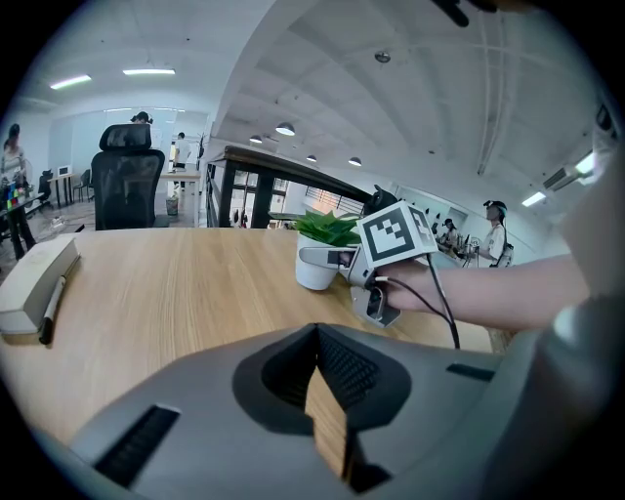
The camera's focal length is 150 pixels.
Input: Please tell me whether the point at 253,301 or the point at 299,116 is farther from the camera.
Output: point at 299,116
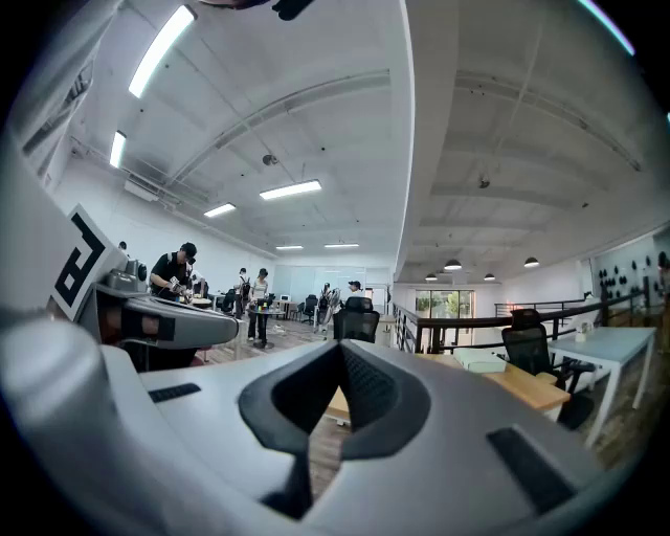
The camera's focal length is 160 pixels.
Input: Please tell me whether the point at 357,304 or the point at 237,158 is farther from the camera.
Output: point at 237,158
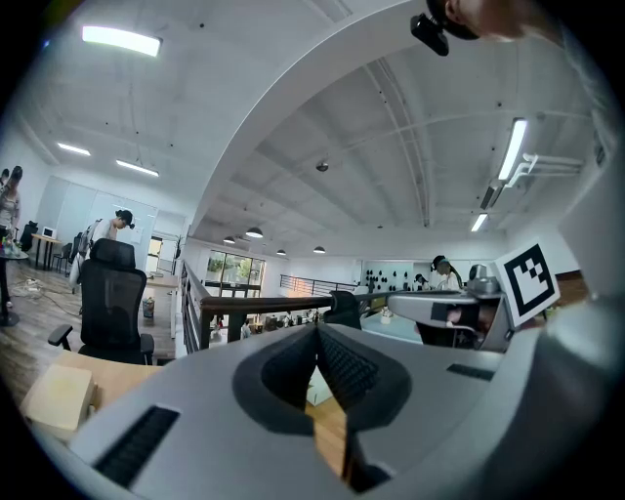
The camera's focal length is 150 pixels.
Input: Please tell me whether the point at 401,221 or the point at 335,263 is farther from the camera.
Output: point at 335,263
